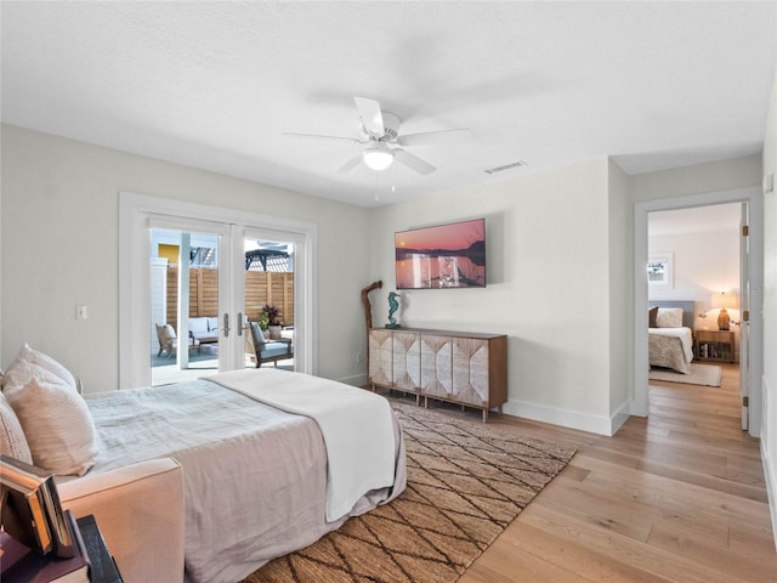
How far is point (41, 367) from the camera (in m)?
1.929
